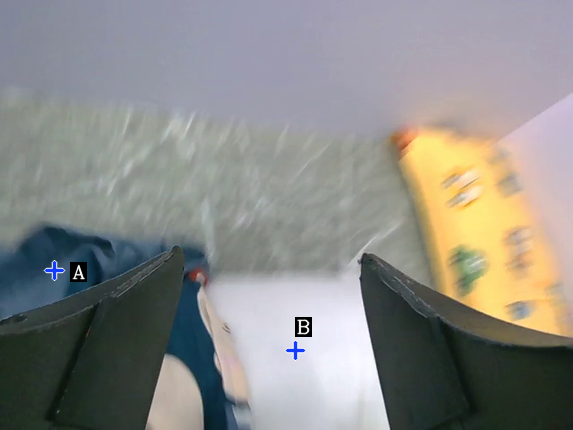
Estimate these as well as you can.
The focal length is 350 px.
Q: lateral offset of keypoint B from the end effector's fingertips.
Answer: 0.019 metres to the right
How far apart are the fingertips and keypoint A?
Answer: approx. 0.331 metres
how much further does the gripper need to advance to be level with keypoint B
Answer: approx. 0.083 metres
